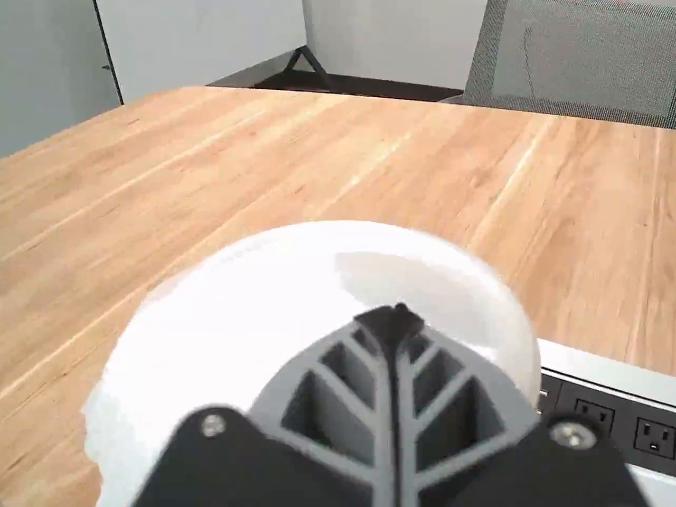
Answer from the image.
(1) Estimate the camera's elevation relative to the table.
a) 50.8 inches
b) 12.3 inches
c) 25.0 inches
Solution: b
